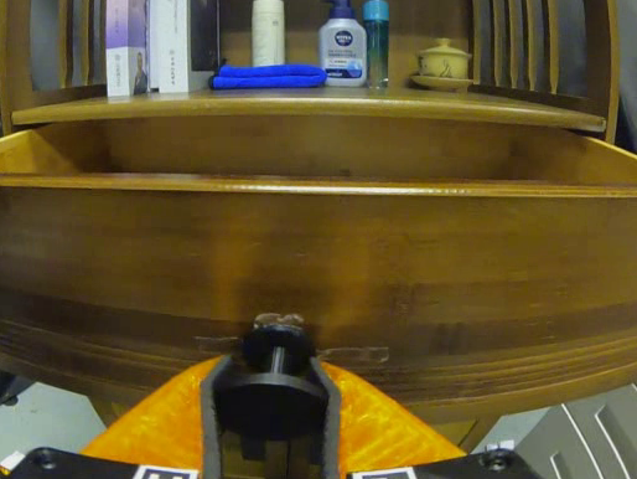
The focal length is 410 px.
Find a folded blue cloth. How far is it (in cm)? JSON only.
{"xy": [268, 76], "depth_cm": 45.7}
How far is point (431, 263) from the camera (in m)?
0.124
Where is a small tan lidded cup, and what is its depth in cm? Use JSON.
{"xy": [441, 62], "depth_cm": 47.7}
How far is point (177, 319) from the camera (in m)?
0.141
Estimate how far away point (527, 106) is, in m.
0.313
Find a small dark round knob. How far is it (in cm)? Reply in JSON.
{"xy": [273, 350], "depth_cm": 12.7}
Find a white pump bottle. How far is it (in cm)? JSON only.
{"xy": [268, 20], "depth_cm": 48.4}
